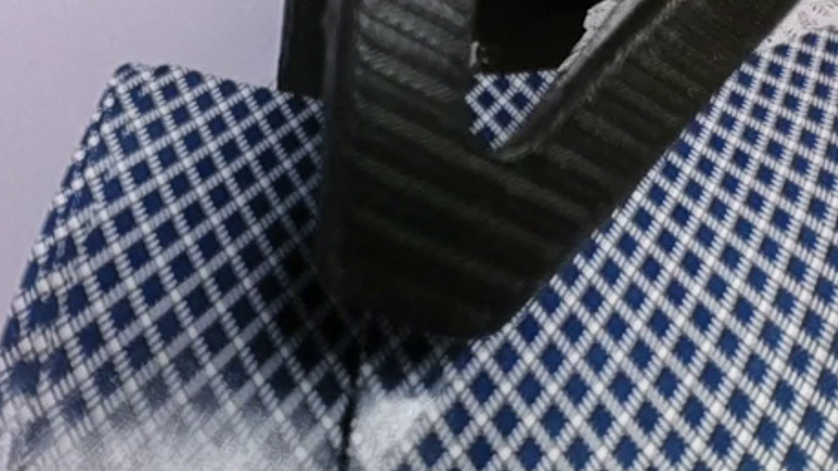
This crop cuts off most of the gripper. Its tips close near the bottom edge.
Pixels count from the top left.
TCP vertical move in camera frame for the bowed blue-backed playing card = up
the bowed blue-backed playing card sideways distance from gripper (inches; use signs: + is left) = -1
